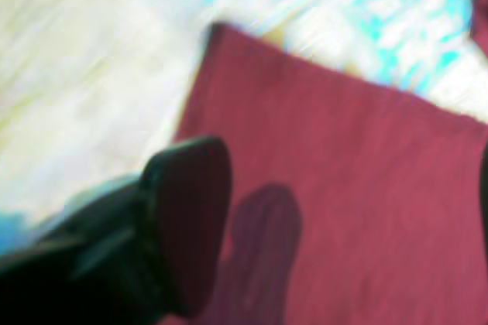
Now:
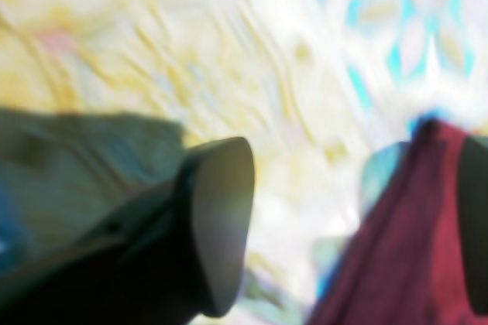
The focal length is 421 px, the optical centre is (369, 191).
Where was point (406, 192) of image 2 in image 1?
[216, 78]
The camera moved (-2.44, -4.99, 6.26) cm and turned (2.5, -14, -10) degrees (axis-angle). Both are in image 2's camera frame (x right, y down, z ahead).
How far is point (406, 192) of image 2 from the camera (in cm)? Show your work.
Same point in image 1: (216, 78)
Lens distortion: small
Corrected for the turn = (216, 78) rotated by (-2.5, 14, 10) degrees = (344, 88)
Parallax in y = 88 - 192 = -104 px
Pixels from centre = 88 - 191 = -103 px
Depth = (focal length · move down - pixels from centre · move ahead) / parallax = (421 · (-4.99) - (-103) · 6.26) / (-104) = (-2100.79 - (-644.78)) / (-104) = -1456.01 / (-104) = 14.0 cm
